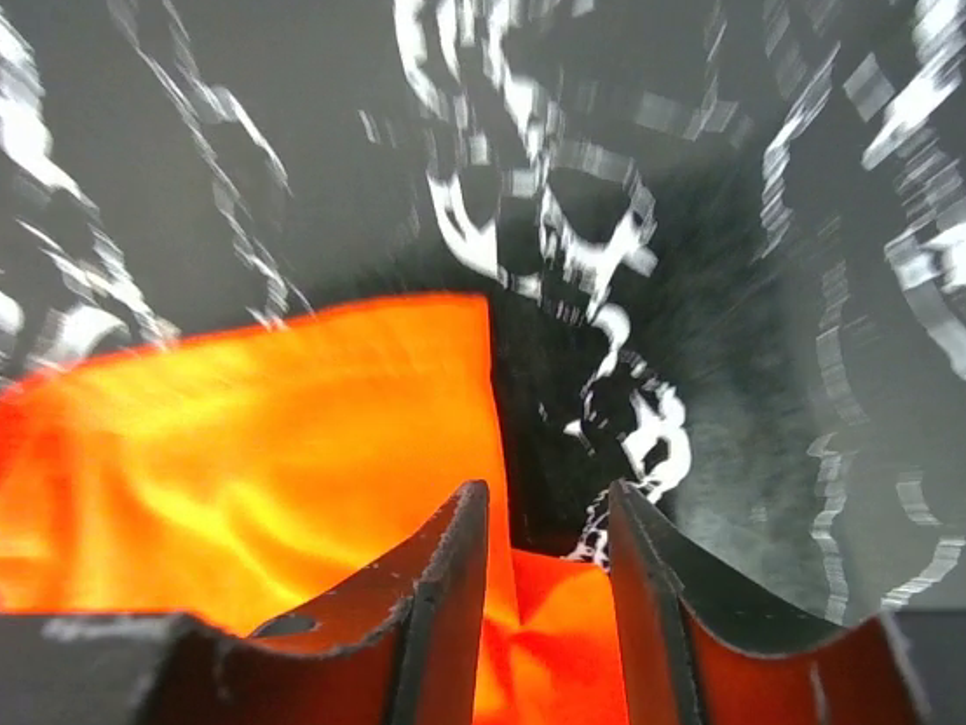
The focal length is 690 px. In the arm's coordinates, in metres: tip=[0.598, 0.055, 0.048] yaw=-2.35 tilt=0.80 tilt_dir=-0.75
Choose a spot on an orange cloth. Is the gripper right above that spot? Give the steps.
Orange cloth: at (218, 476)
Where the gripper would land: (550, 475)
Gap right in the image ≈ -0.085 m
Gap up in the image ≈ 0.001 m
Image right, in the arm's axes = (cos(yaw), sin(yaw)) = (cos(-2.35), sin(-2.35)) = (-0.703, -0.711)
Image up, in the arm's axes = (-sin(yaw), cos(yaw)) = (0.711, -0.703)
Move = gap right × image right + gap up × image up = -0.085 × (-0.703, -0.711) + 0.001 × (0.711, -0.703) = (0.060, 0.060) m
Target = tip + move = (0.598, 0.055) + (0.060, 0.060) = (0.658, 0.115) m
Distance to move = √(0.060² + 0.060²) = 0.085 m
Lined up (within 0.02 m)? 0.085 ≥ 0.02, so no
